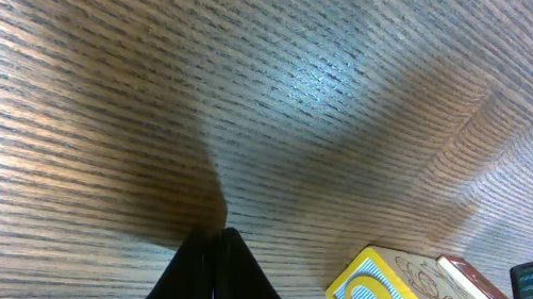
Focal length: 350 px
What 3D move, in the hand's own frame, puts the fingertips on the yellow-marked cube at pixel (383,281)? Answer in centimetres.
6 to the right, 3 down and 1 forward
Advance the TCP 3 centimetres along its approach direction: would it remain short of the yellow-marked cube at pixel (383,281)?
nope
